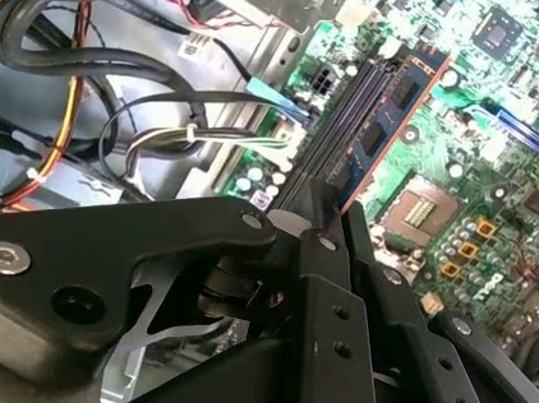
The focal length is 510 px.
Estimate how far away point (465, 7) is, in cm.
27.2
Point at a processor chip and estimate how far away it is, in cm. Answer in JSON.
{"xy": [424, 207], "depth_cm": 32.9}
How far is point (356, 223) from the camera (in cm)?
14.2
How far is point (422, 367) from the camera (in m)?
0.087
